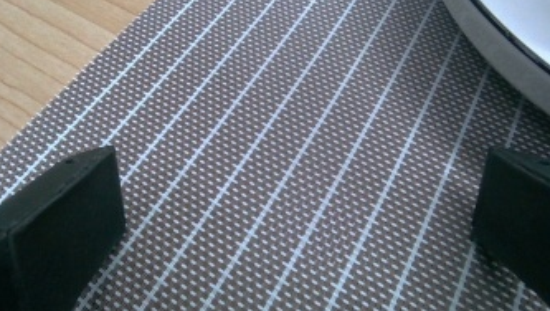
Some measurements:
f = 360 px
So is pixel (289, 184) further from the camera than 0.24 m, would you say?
No.
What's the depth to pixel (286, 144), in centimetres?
10.6 cm.
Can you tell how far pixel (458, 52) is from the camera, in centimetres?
12.2 cm.
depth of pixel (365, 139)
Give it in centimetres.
10.7 cm.
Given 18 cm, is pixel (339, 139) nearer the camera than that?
Yes.
